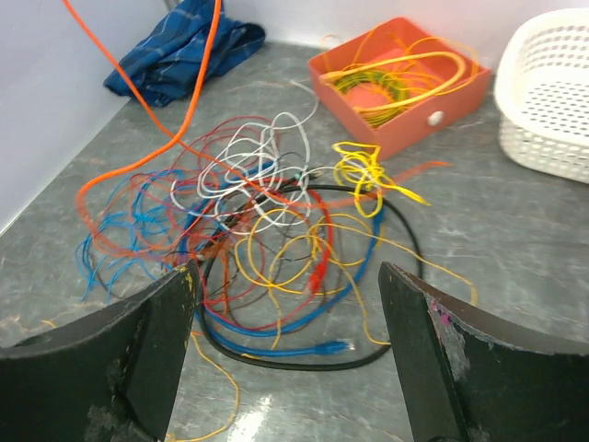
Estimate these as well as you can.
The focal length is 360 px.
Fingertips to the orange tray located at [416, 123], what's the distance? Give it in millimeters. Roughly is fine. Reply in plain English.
Estimated at 406 mm.
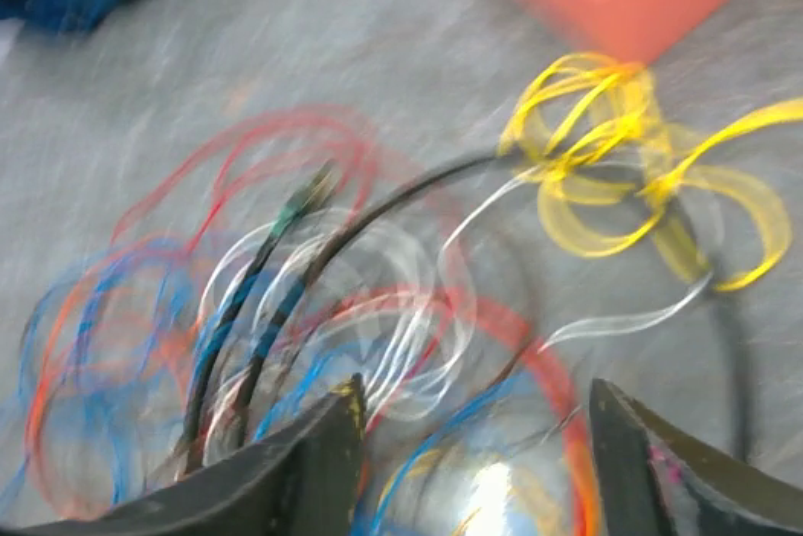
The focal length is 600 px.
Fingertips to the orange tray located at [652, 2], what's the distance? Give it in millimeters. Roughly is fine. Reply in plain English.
Estimated at 214 mm.
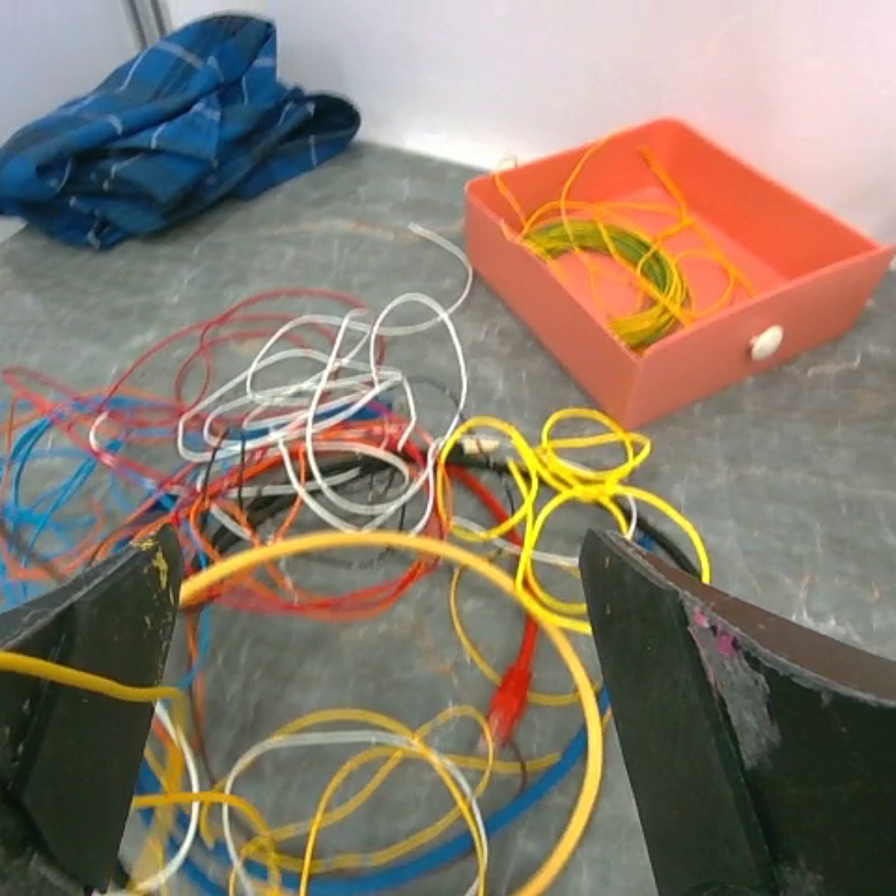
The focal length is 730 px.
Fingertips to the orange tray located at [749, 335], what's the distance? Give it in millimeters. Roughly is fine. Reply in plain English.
Estimated at 344 mm.
